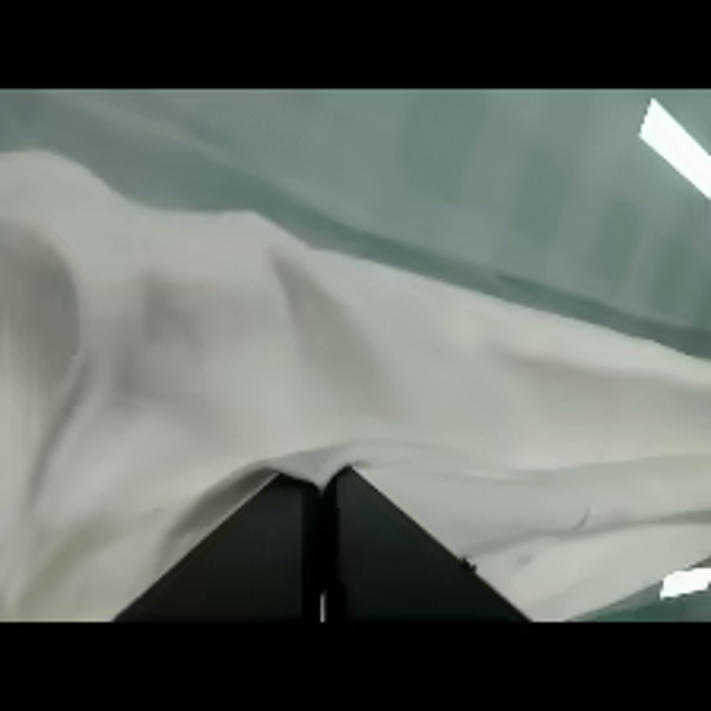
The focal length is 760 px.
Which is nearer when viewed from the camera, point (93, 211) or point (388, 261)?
point (93, 211)

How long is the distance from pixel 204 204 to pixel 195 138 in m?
0.019

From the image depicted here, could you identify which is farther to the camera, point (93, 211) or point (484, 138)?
point (484, 138)

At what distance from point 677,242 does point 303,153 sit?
29.1cm

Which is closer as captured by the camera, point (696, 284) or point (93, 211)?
point (93, 211)

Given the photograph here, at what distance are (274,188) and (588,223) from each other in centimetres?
19.4

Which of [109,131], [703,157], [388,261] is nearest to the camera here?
[109,131]

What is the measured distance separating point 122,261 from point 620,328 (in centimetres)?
30.5

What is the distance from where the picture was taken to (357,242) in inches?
10.56

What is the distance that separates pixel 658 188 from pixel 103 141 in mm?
318

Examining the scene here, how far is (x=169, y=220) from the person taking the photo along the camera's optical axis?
21.4 centimetres

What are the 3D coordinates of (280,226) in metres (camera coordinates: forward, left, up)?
(0.243, 0.016, 0.045)

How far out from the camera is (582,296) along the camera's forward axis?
383mm

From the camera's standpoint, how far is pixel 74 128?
7.46 inches

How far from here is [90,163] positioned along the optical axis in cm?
19.5

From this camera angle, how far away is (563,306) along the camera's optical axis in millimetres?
372

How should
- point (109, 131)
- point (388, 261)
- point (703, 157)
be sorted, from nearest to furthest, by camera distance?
point (109, 131) < point (388, 261) < point (703, 157)

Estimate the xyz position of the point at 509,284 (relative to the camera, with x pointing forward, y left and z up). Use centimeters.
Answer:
(33.7, -7.9, 3.7)

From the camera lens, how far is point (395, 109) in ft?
0.857

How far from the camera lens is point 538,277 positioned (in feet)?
1.152

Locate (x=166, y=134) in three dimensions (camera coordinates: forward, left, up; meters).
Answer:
(0.207, 0.045, 0.063)

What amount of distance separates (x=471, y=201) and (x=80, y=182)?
0.531 feet

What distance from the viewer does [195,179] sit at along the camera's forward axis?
0.216m
